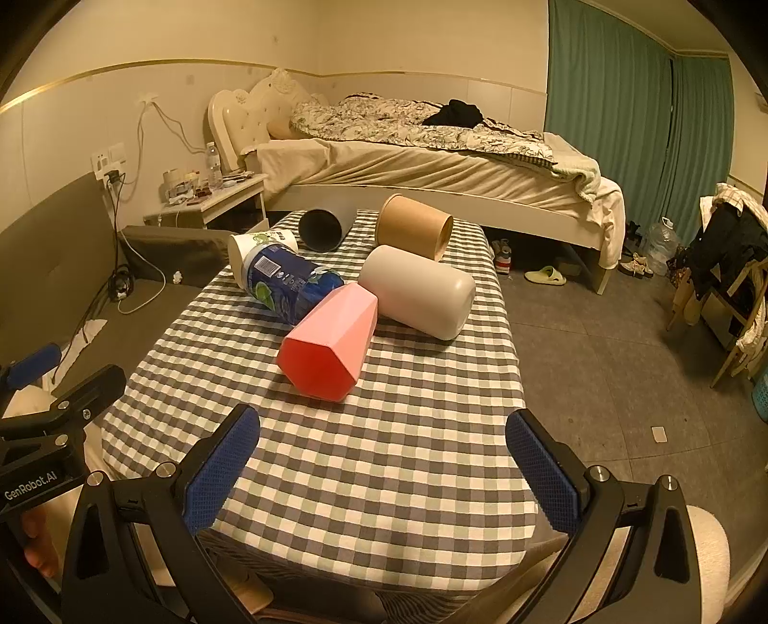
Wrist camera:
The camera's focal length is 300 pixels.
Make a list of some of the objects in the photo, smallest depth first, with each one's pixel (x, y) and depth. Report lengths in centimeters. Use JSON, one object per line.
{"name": "pink hexagonal cup", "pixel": [323, 356], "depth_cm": 20.4}
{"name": "white cylindrical container", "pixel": [434, 299], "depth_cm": 25.8}
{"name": "blue plastic package", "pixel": [290, 285], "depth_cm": 25.9}
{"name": "white cylindrical container", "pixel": [239, 246], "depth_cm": 31.2}
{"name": "tan cup", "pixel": [404, 223], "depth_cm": 37.7}
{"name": "clear plastic bottle", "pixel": [213, 164], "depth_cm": 91.7}
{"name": "white nightstand", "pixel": [222, 200], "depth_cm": 94.2}
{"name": "bed", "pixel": [492, 190], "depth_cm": 115.7}
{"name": "green slipper", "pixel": [547, 275], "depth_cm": 138.1}

